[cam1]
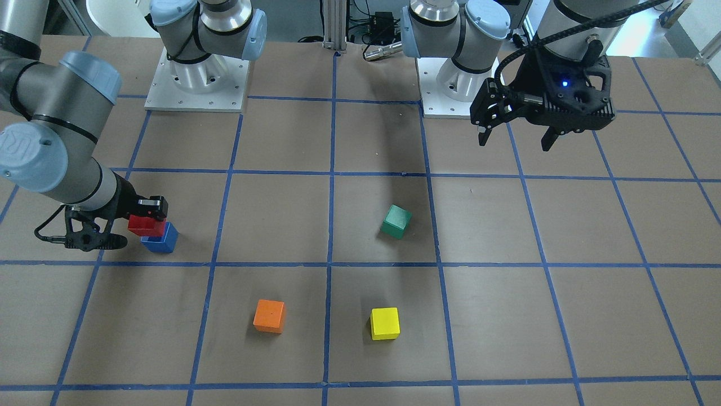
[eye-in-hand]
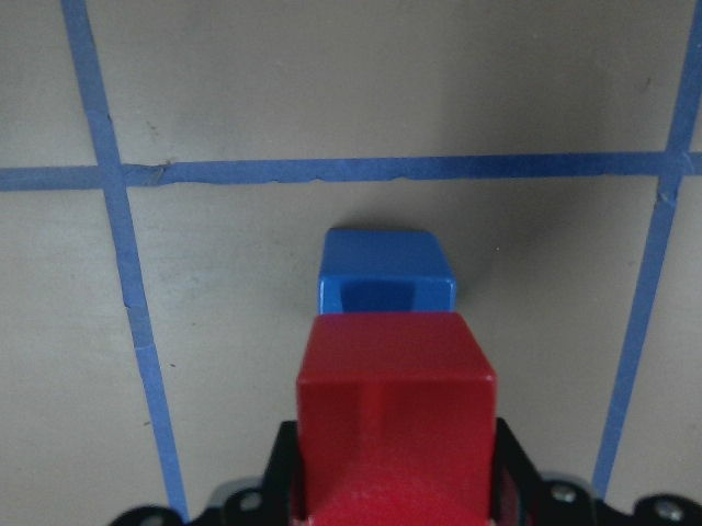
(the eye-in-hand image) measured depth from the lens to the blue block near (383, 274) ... 18 cm
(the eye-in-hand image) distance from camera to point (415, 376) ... 13 cm
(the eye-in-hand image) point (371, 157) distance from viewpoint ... 21 cm
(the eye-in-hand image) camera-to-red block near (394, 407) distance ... 13 cm
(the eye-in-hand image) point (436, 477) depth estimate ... 14 cm
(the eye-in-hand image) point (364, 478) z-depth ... 14 cm
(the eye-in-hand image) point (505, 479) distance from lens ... 13 cm
